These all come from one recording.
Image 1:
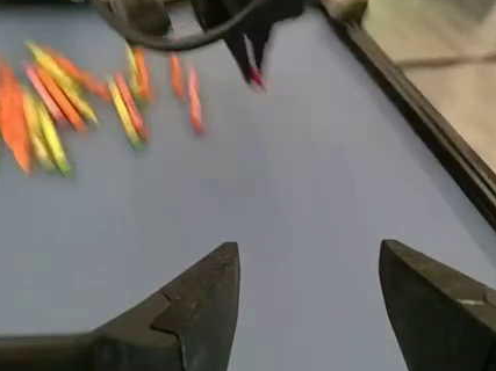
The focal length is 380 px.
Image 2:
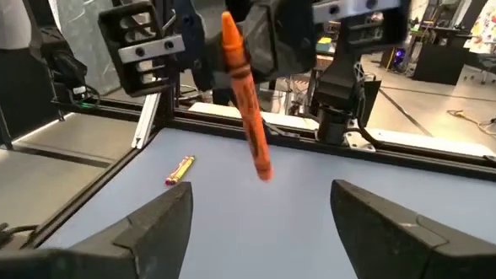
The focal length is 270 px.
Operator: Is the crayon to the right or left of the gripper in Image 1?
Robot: left
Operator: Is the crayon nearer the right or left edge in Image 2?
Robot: left
